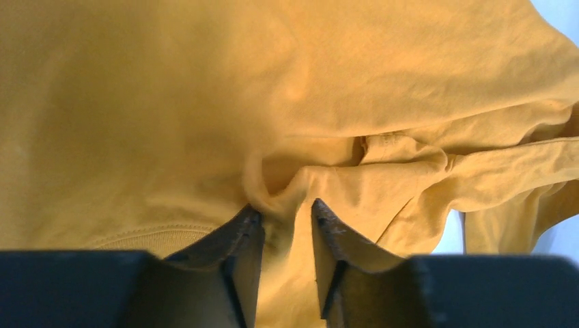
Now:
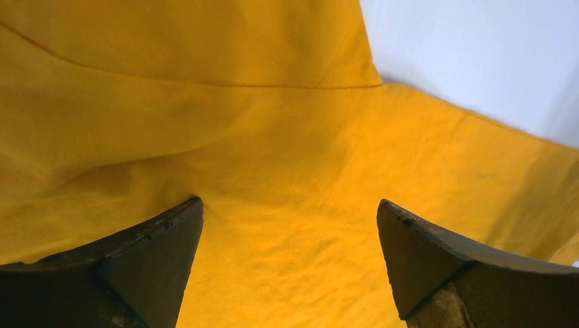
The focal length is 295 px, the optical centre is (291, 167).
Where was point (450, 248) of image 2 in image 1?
on the gripper
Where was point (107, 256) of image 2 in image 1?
on the gripper
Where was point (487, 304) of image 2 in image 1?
on the gripper
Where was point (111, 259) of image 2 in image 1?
on the gripper
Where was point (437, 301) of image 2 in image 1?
on the gripper
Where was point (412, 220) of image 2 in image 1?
on the gripper
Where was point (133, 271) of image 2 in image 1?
on the gripper
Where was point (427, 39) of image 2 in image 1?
out of view
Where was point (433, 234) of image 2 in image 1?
on the gripper
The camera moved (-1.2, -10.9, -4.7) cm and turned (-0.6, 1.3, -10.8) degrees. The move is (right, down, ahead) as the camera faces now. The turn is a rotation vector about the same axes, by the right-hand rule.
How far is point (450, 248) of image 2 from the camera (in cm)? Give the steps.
Match in image 1: it moves with the camera, so can't triangulate
Depth ≈ 8.2 cm
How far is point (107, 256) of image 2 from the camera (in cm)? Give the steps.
Match in image 1: it moves with the camera, so can't triangulate
Depth ≈ 7.5 cm
